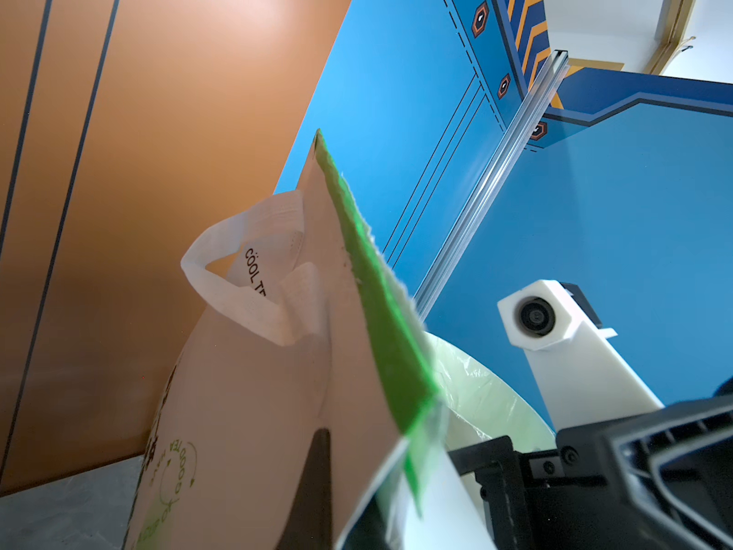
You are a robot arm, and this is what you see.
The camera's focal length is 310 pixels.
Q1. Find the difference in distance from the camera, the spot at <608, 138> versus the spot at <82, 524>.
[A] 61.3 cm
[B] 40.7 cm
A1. [B]

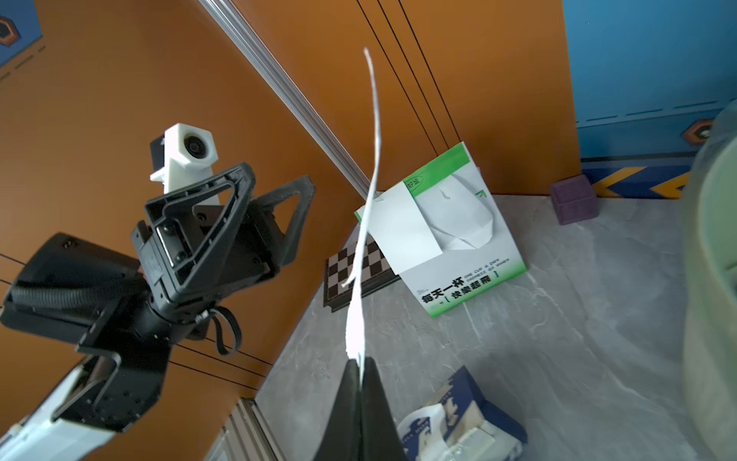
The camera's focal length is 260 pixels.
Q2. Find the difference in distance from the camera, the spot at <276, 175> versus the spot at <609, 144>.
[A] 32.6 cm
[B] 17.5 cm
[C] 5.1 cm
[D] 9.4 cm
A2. [A]

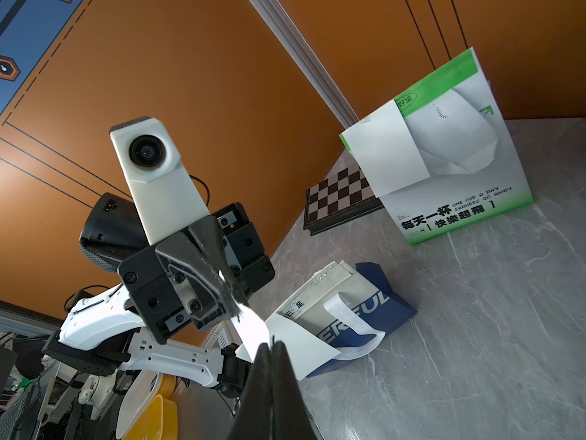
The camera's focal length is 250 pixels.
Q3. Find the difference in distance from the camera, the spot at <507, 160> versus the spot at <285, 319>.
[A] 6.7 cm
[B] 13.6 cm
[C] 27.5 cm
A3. [A]

